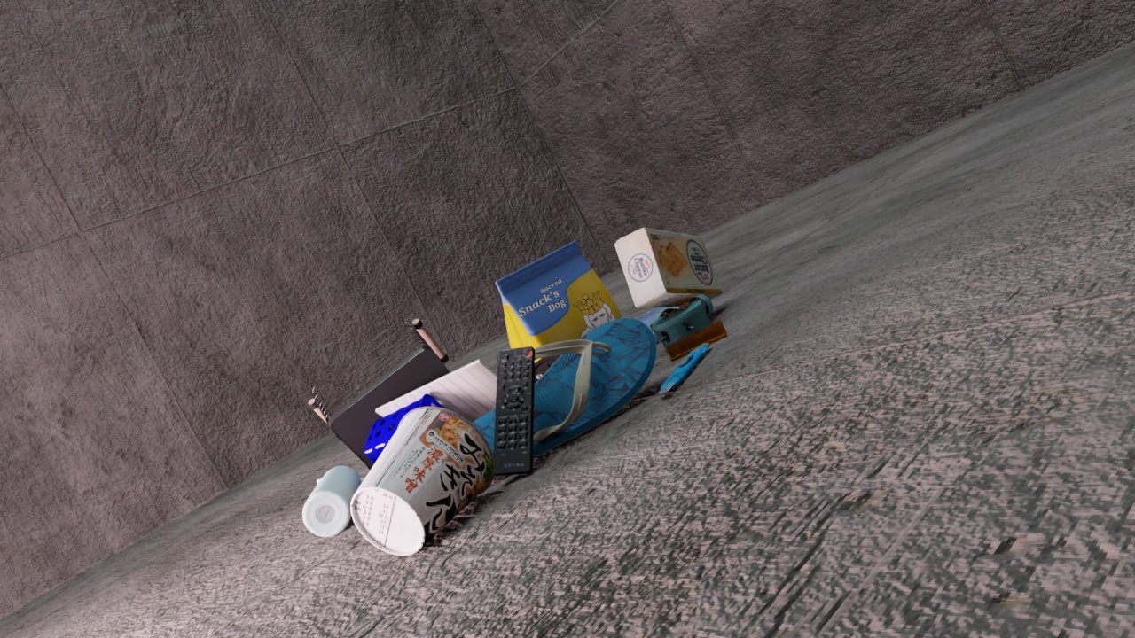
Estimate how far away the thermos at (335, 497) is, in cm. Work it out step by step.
Opposite edges: (339, 465), (321, 537)
Physical span parallel to the image plane ≈ 11.0 cm
Span in pixels = √((339 − 321)² + (537 − 465)²) = 74 px
Focal length ≈ 810 px
Distance = focal length × physical span / span in pixels = 810 × 11.0 / 74 = 120.4 cm
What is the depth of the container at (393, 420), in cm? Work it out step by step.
Opposite edges: (363, 451), (431, 395)
Physical span parallel to the image plane ≈ 14.0 cm
Span in pixels = √((431 − 363)² + (451 − 395)²) = 88 px
Distance = focal length × physical span / span in pixels = 810 × 14.0 / 88 = 128.9 cm
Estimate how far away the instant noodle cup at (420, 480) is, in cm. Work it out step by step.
Opposite edges: (359, 531), (474, 426)
Physical span parallel to the image plane ≈ 16.5 cm
Span in pixels = √((474 − 359)² + (531 − 426)²) = 156 px
Distance = focal length × physical span / span in pixels = 810 × 16.5 / 156 = 85.7 cm
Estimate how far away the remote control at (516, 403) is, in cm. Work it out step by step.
Opposite edges: (516, 348), (511, 474)
Physical span parallel to the image plane ≈ 14.5 cm
Span in pixels = √((516 − 511)² + (474 − 348)²) = 126 px
Distance = focal length × physical span / span in pixels = 810 × 14.5 / 126 = 93.2 cm
